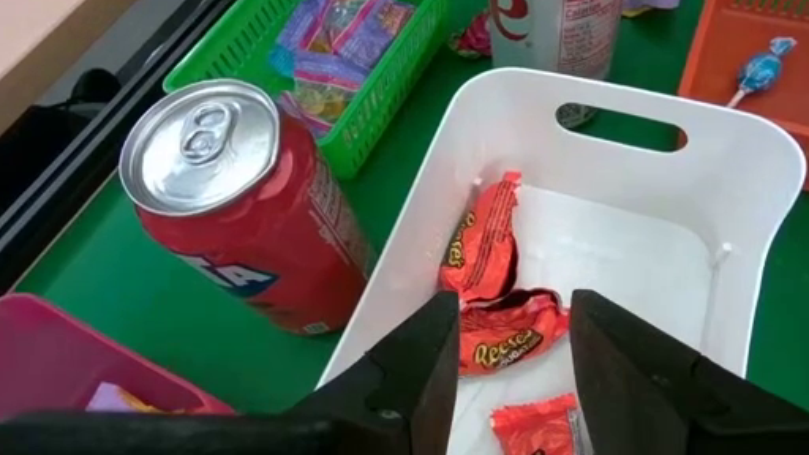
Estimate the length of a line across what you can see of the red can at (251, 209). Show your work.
True size ≈ 6.0 cm
Edges: (205, 273), (307, 133)
Size in the image = √((307 − 205)² + (273 − 133)²) = 173 px
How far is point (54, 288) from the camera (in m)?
0.293
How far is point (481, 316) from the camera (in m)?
0.231
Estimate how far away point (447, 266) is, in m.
0.244
